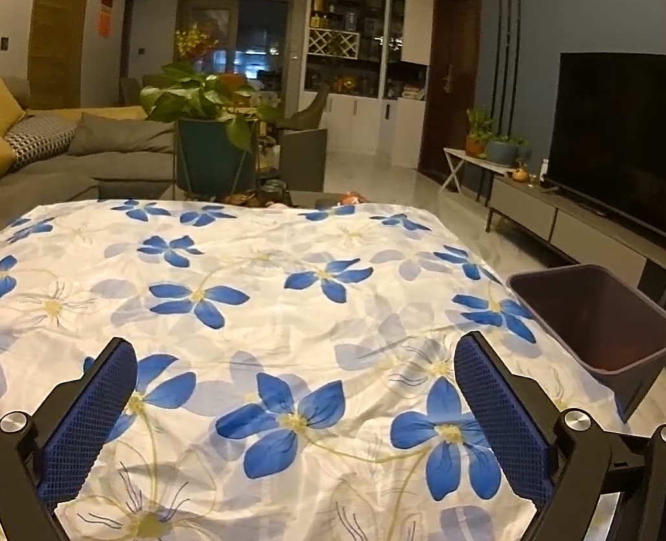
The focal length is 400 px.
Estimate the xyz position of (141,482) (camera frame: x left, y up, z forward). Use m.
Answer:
(0.104, -0.124, 0.181)

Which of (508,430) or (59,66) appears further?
(59,66)

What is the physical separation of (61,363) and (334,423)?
0.206 meters

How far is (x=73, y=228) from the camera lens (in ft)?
1.427

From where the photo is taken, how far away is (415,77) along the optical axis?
4.254 meters

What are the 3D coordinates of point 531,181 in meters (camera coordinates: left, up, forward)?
(-1.315, 0.548, 2.299)

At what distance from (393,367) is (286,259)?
20.3 cm

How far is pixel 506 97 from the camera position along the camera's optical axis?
2741 millimetres

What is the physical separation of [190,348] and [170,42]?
508.1cm

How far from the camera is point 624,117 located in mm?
1498

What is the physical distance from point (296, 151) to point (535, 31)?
79.54 inches

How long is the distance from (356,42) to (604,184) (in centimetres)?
376.1

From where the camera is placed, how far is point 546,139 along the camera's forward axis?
232.7 cm

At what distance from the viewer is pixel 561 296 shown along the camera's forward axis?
1.770ft

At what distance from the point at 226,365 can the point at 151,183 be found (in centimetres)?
142.4

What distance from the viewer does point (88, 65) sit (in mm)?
2732

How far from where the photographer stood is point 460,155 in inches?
117.00

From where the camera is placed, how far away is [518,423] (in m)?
0.078

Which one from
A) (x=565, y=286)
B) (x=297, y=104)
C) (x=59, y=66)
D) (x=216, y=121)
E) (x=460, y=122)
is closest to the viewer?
(x=565, y=286)

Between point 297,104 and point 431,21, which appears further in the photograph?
point 297,104

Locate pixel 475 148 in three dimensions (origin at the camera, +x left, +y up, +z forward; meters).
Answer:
(-1.113, 0.911, 2.797)

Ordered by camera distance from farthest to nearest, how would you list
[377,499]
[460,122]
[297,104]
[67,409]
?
[297,104] > [460,122] > [377,499] > [67,409]

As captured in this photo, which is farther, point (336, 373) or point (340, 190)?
point (340, 190)
